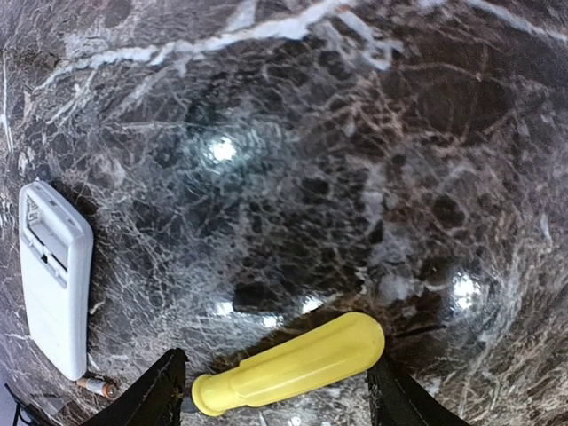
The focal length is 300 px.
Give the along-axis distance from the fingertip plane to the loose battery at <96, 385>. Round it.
approximately 3 centimeters
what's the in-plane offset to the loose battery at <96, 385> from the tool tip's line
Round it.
left 12 centimeters and down 9 centimeters
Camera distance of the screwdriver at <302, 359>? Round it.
approximately 9 centimeters
